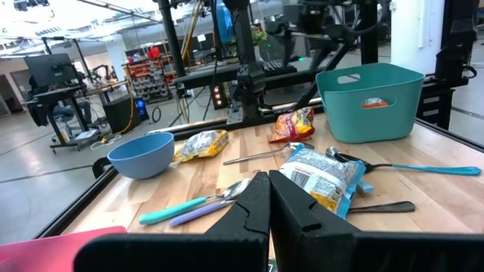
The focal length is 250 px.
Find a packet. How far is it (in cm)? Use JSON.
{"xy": [206, 143], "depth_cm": 57.7}
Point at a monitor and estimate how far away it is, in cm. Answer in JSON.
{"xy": [51, 69], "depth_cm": 303.3}
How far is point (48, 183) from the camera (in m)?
2.440
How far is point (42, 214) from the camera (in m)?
1.896
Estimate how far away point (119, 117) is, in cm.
353.7
